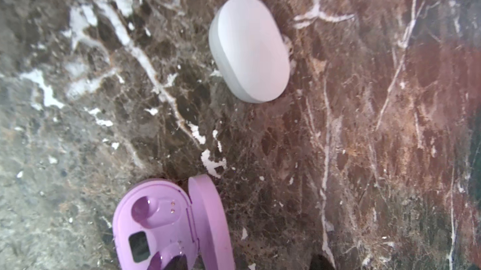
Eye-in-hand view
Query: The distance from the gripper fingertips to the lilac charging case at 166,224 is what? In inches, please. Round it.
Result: 2
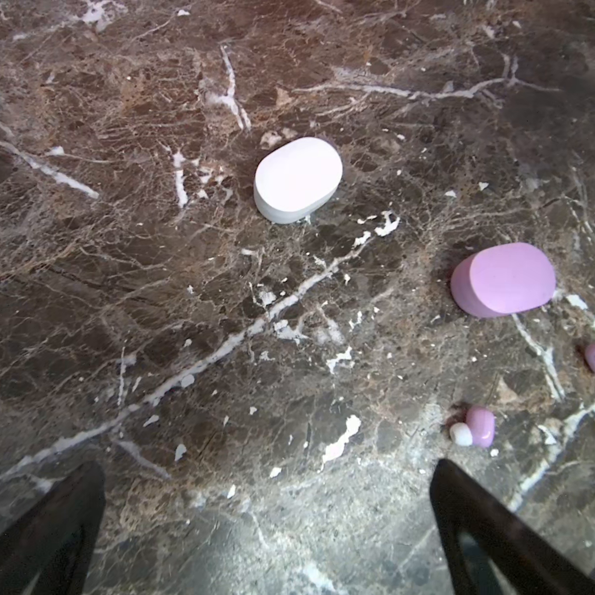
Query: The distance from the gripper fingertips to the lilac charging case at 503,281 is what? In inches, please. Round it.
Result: 8
